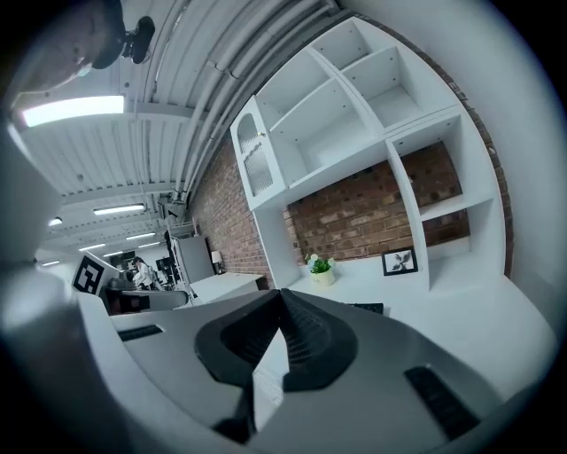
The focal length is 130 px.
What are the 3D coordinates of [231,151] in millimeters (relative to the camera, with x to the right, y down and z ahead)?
(-613, -857, 1408)

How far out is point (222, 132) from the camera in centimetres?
147.7

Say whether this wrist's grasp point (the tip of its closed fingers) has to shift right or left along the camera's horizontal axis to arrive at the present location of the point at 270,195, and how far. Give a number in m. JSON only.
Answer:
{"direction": "left", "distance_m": 0.055}

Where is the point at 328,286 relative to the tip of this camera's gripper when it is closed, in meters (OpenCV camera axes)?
(0.231, 0.264, 0.512)

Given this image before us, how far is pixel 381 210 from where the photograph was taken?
584mm

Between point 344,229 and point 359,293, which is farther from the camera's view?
point 344,229

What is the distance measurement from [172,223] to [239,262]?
283.6cm

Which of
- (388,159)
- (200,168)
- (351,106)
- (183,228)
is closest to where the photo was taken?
(388,159)

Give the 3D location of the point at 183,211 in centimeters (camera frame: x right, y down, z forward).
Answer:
(-297.9, -36.9, 344.8)

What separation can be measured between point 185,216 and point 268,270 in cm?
416.3

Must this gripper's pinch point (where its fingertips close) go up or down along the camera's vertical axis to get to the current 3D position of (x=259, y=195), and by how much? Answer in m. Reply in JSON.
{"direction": "up", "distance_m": 0.201}

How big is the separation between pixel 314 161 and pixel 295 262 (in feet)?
2.139

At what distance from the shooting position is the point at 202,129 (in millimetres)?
1268

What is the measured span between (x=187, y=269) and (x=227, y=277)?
39.76 inches

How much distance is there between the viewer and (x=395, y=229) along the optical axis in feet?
1.799

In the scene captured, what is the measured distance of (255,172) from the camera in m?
0.690

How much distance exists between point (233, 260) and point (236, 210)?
72.2 centimetres

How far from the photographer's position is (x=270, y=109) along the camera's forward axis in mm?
676

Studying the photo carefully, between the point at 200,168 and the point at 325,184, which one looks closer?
the point at 325,184

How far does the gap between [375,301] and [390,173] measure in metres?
0.573

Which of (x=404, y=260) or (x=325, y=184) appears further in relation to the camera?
(x=325, y=184)

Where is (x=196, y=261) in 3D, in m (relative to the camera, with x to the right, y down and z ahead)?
(-1.594, 0.681, 2.143)

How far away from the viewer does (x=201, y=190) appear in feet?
7.654

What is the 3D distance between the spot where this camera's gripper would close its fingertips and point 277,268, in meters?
0.699

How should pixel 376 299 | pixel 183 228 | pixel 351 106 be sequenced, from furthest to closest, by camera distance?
1. pixel 183 228
2. pixel 351 106
3. pixel 376 299

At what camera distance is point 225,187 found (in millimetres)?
1611

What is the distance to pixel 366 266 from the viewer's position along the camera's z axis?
595mm
